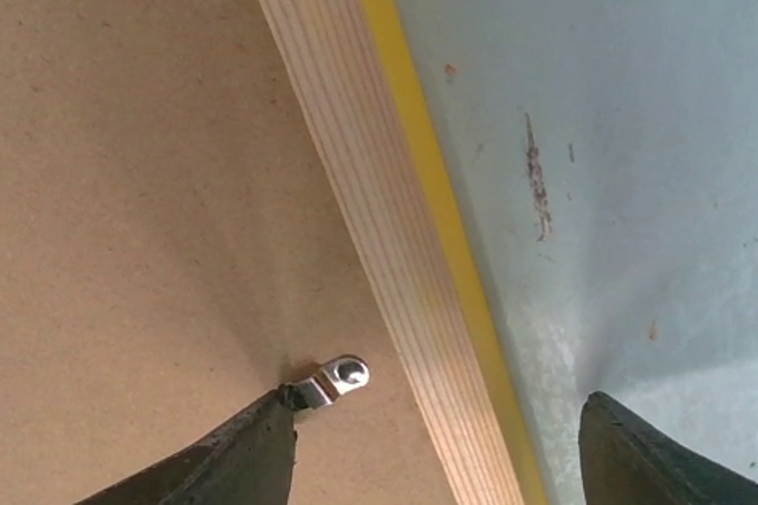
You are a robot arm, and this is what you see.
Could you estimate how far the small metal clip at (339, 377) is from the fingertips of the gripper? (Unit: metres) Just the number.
0.024

